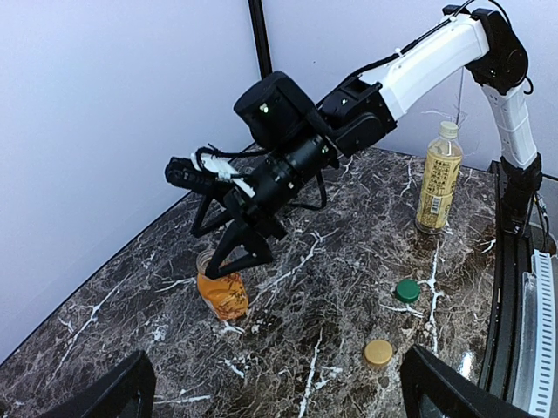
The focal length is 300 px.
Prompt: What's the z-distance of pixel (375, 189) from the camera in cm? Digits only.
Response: 65.0

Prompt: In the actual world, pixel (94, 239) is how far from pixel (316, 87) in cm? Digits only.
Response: 76.1

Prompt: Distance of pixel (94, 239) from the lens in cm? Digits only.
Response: 57.7

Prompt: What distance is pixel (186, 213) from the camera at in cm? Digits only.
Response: 68.1

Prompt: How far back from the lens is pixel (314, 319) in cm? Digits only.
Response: 42.1

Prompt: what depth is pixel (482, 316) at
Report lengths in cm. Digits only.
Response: 35.8

